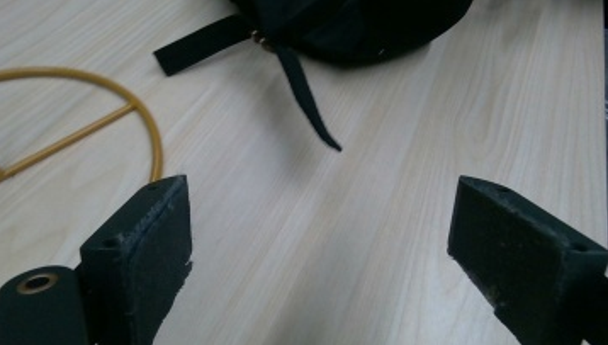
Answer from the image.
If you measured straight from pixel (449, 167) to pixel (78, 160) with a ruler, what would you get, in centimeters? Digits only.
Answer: 19.9
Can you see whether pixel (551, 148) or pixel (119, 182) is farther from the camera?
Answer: pixel (551, 148)
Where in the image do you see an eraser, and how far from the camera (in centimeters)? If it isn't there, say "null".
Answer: null
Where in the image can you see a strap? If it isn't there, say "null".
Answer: (303, 89)
